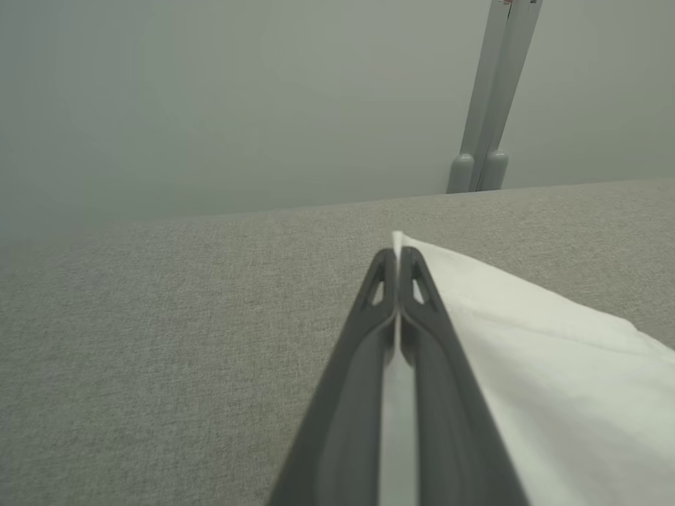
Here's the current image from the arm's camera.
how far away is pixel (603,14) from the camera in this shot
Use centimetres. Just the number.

42.3

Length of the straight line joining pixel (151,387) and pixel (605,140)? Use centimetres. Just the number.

72.5

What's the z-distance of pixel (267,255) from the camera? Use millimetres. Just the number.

265

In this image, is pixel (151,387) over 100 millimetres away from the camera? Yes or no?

Yes.

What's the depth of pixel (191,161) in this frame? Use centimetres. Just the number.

56.1

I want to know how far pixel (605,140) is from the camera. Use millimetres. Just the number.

557

